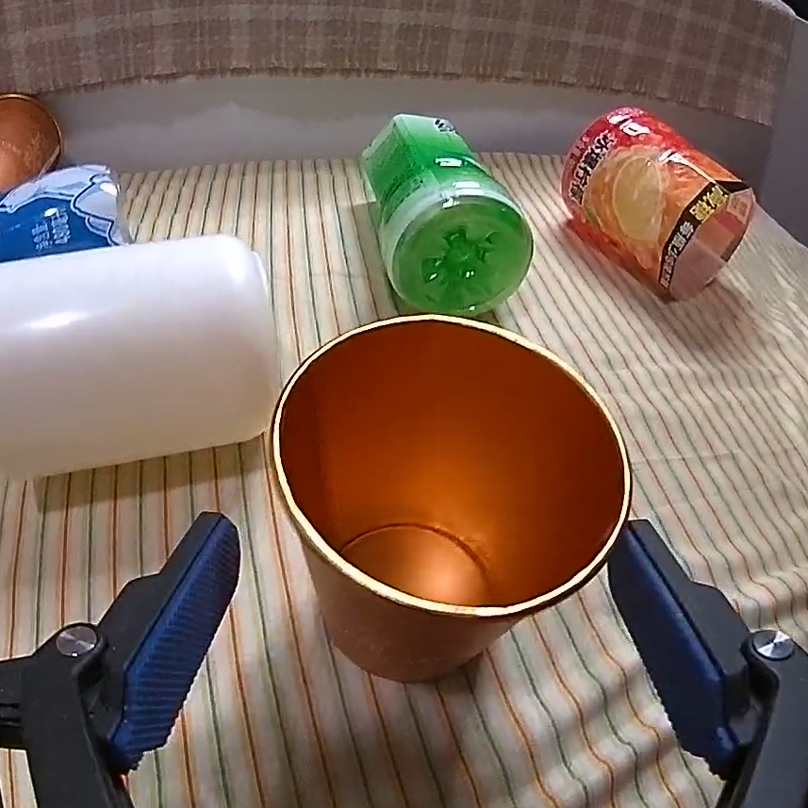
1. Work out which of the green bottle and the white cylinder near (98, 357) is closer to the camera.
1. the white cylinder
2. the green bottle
1
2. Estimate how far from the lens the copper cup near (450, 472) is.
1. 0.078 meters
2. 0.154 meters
2
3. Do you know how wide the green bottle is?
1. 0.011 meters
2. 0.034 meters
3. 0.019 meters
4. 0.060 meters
4
